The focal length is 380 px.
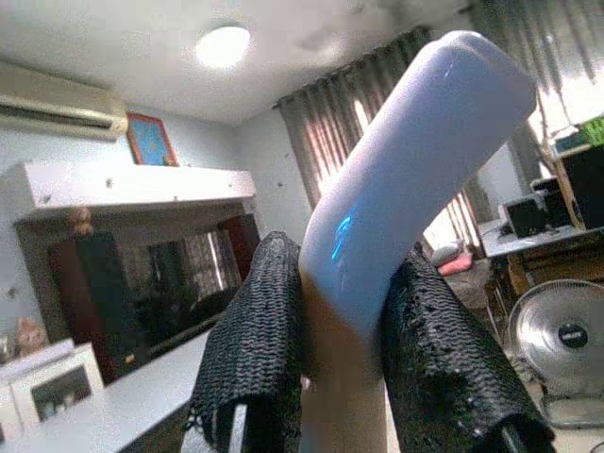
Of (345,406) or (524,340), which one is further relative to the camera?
(524,340)

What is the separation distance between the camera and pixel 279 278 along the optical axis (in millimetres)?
74

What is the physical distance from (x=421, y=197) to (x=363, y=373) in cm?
3.8

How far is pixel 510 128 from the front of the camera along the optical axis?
0.077 metres

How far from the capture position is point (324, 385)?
0.081 meters

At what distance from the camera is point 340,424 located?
0.083 meters

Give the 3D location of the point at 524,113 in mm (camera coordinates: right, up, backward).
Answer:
(45, 22, -76)

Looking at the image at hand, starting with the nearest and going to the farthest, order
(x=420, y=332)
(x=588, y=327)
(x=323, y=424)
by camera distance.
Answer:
(x=420, y=332) → (x=323, y=424) → (x=588, y=327)

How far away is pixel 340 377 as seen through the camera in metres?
0.080

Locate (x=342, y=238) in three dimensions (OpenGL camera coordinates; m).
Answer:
(0.008, -0.003, -0.074)

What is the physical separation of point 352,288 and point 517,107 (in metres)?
0.047

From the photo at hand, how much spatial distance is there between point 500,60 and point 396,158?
27 mm

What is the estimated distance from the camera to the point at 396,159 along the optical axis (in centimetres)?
7.2

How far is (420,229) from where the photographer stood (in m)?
0.076

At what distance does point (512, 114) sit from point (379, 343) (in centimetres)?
5.2

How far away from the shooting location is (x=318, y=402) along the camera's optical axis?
83 mm

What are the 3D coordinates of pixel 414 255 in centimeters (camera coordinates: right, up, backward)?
(2.4, -0.7, -8.1)

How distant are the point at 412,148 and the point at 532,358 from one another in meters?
1.524

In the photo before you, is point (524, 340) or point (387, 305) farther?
point (524, 340)

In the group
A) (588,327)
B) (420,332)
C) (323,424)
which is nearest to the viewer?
(420,332)

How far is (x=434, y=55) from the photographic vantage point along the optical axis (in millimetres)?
73
